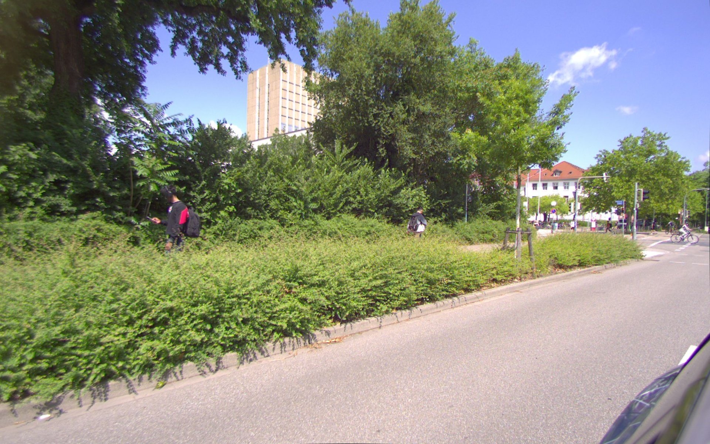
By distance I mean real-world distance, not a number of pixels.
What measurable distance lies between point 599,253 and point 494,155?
17.2ft

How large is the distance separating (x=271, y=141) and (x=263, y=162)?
130 ft

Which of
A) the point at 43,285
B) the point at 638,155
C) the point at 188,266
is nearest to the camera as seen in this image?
the point at 43,285

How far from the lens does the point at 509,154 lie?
9.44 metres

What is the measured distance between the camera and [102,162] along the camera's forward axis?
9.14 meters

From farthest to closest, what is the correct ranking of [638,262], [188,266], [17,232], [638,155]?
[638,155] > [638,262] > [17,232] > [188,266]

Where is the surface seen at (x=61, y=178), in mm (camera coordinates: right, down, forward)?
(-6691, -870, 8514)

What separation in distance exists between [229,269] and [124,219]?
5.86 metres

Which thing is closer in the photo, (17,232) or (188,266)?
(188,266)

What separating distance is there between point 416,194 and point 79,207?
1307 cm

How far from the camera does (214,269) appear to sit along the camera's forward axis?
4.27m

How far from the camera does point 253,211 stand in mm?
11385

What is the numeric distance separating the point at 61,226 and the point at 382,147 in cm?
1384

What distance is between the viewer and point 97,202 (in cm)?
934

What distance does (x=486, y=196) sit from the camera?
20.8 m

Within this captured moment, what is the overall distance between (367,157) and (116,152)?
11.1m

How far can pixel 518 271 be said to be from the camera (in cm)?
850

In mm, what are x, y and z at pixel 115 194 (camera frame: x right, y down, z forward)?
(-5581, -543, 8712)

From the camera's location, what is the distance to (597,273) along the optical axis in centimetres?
1054

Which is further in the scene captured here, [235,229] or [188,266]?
[235,229]

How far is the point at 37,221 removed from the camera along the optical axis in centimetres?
774

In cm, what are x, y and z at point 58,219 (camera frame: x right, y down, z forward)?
(-664, 3, 835)

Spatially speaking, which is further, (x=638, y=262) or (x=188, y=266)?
(x=638, y=262)
